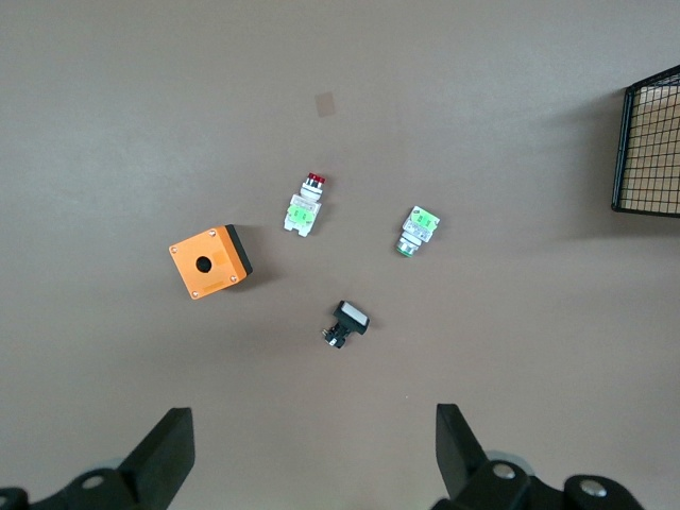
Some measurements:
How far away does the point at column 422, row 235 sit from the point where this was shot?
a. 13.7 in b. 21.3 in
b
How far does the camera sit from the point at column 310, row 338?
a. 23.9 in b. 11.4 in c. 49.9 in
a
Report the depth value at the point at column 109, row 494.
a. 1.5 in b. 2.4 in c. 3.8 in d. 6.2 in
c
I want to know how far the point at column 533, row 78 is from the camera.
a. 7.7 in b. 4.8 in c. 12.6 in d. 20.5 in
d
The point at column 549, row 204: more than 8.8 in from the lens or not?
a. Yes b. No
a
What depth would a depth sensor at the camera report for the point at column 587, row 390?
a. 23.1 in b. 42.1 in
a
How far away from the viewer does the point at column 313, row 202 sit?
a. 74.4 in b. 21.6 in c. 11.6 in d. 40.1 in
b
If you stretched a string from the point at column 533, row 78 straight to the point at column 422, row 235, how long would it be?
a. 9.6 in b. 18.3 in
a
